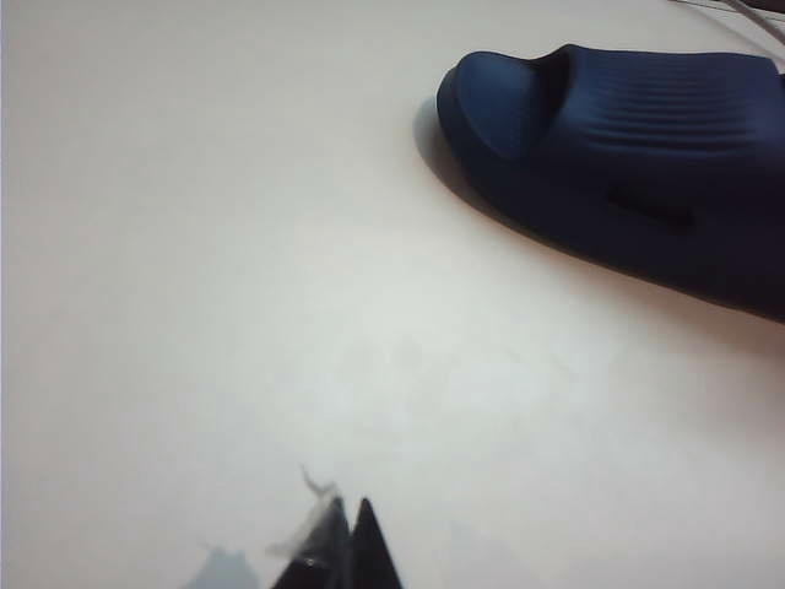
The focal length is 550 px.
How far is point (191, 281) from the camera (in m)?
0.209
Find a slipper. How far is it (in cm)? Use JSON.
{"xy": [637, 161], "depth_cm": 23.0}
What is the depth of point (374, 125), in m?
0.295
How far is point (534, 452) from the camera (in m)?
0.189
